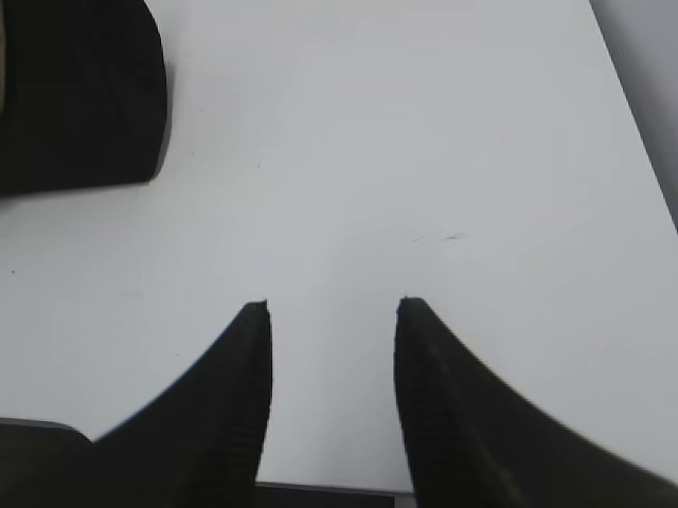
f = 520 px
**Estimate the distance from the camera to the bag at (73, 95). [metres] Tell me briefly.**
0.34 m, roughly.

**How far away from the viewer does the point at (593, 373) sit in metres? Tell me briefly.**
It's 0.31 m away.

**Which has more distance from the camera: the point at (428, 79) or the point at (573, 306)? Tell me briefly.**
The point at (428, 79) is further away.

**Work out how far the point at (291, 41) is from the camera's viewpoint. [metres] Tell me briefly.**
Depth: 0.49 m.

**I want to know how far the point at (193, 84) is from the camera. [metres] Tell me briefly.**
I'd estimate 0.47 m.

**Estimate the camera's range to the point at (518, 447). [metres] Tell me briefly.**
Around 0.07 m.

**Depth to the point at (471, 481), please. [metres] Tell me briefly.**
Roughly 0.07 m from the viewpoint.

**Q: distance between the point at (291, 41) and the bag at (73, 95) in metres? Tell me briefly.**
approx 0.22 m

